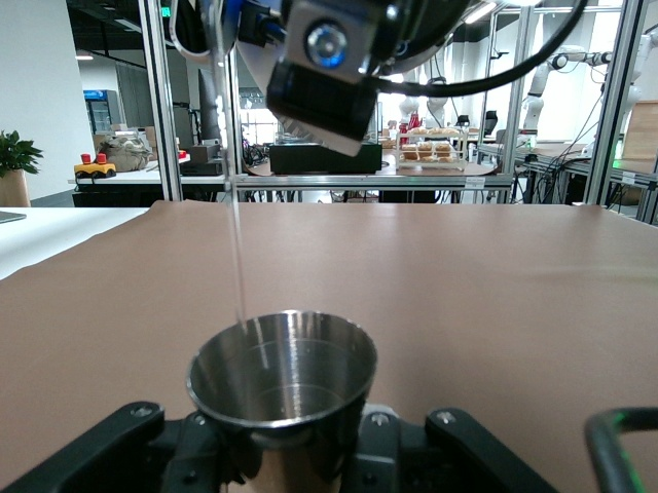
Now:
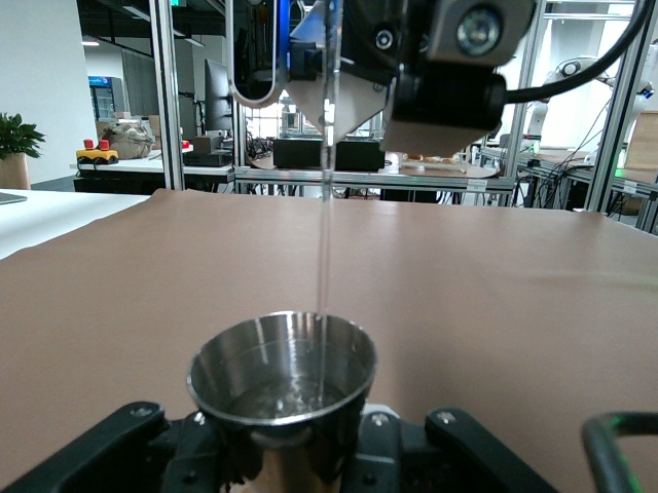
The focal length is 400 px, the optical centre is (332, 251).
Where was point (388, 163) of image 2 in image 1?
[385, 165]
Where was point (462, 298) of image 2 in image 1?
[463, 299]
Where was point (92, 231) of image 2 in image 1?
[91, 246]
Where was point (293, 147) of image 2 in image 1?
[289, 152]
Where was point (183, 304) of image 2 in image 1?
[185, 317]
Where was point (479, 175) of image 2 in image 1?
[477, 172]
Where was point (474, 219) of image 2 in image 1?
[473, 217]
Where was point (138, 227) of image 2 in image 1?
[137, 240]
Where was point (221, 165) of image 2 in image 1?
[218, 174]
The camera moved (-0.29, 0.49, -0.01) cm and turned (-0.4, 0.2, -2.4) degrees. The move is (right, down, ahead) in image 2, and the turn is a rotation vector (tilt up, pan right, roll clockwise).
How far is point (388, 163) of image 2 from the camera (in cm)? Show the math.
Match in image 1: (385, 165)
Lens distortion: small
Corrected for the turn = (385, 165) rotated by (0.4, -0.2, 2.4) degrees = (387, 164)
Shift in x = 387 - 388 = -1 px, too small to triangulate
Estimated depth ≈ 204.9 cm
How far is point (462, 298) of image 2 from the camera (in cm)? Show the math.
Match in image 1: (463, 299)
Lens distortion: small
Corrected for the turn = (463, 299) rotated by (0.4, -0.2, 2.4) degrees = (459, 302)
Shift in y = 302 - 298 = 4 px, too small to triangulate
Estimated depth ≈ 52.4 cm
